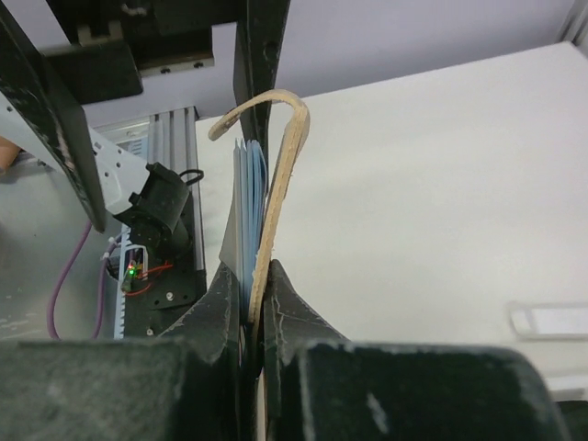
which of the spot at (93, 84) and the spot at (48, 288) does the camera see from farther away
The spot at (48, 288)
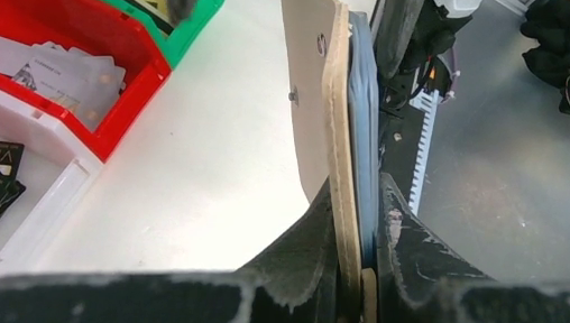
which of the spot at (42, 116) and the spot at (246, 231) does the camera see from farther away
The spot at (246, 231)
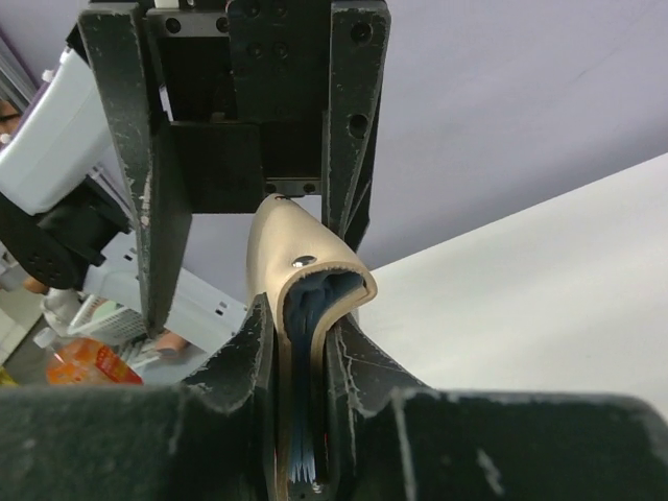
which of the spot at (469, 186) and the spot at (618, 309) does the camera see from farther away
The spot at (469, 186)
